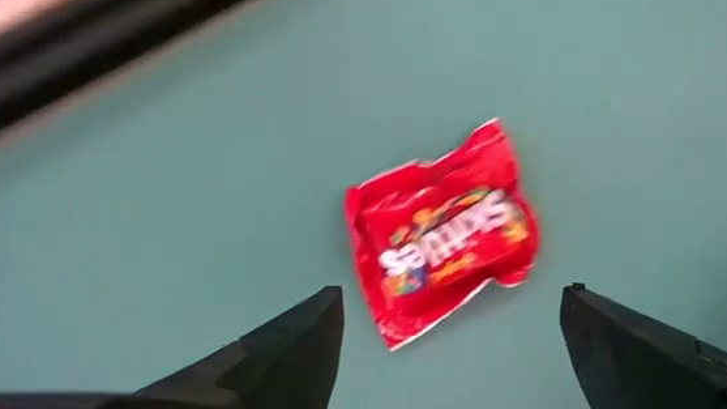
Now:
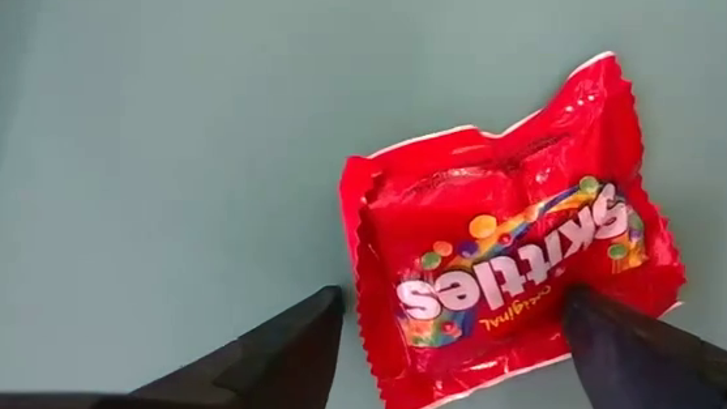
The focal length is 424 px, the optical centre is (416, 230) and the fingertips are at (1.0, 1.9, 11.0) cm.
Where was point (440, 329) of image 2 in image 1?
[407, 282]
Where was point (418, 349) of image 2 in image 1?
[396, 297]
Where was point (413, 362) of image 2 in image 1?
[394, 307]
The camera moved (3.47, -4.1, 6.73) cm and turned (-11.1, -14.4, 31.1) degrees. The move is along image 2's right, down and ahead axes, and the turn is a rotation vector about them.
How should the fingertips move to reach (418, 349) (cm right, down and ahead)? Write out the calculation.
In image 1: (396, 297)
Lens distortion: small
With the camera's turn undone = (396, 297) rotated by (11.1, 14.4, -31.1) degrees = (515, 190)
Parallax in y = 190 - 349 = -159 px
Pixels from centre = 190 - 230 = -40 px
Depth = (focal length * move down - pixels from centre * move ahead) / parallax = (424 * (-4.1) - (-40) * 6.73) / (-159) = (-1738.4 - (-269.2)) / (-159) = -1469.2 / (-159) = 9.2 cm
Right of the camera = (x - centre x) * depth / focal length = (418 - 416) * 9.2 / 424 = 0.0 cm
Down from the camera = (y - centre y) * depth / focal length = (349 - 230) * 9.2 / 424 = 2.6 cm
Offset = (right, down, depth) - fingertips = (0.0, 2.6, 9.2) - (1.0, 1.9, 11.0) = (-1.0, 0.7, -1.8) cm
Between the fingers? yes
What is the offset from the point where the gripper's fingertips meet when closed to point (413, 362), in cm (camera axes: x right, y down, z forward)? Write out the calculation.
In image 1: (394, 307)
Lens distortion: small
With the camera's turn undone = (394, 307) rotated by (11.1, 14.4, -31.1) degrees = (518, 200)
Parallax in y = 200 - 362 = -162 px
Pixels from centre = 200 - 230 = -30 px
Depth = (focal length * move down - pixels from centre * move ahead) / parallax = (424 * (-4.1) - (-30) * 6.73) / (-162) = (-1738.4 - (-201.9)) / (-162) = -1536.5 / (-162) = 9.5 cm
Right of the camera = (x - centre x) * depth / focal length = (413 - 416) * 9.5 / 424 = -0.1 cm
Down from the camera = (y - centre y) * depth / focal length = (362 - 230) * 9.5 / 424 = 3.0 cm
Offset = (right, down, depth) - fingertips = (-0.1, 3.0, 9.5) - (1.0, 1.9, 11.0) = (-1.1, 1.1, -1.5) cm
Between the fingers? yes
